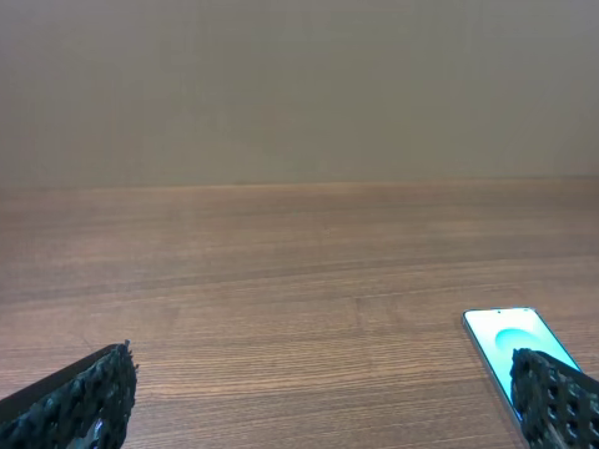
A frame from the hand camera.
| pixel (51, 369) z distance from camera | 0.323 metres |
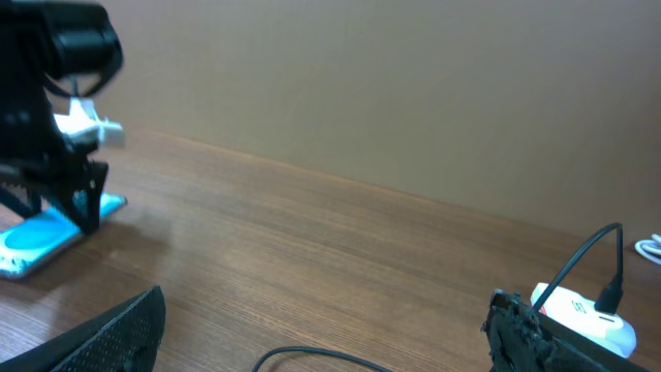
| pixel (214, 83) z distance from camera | 0.676 metres |
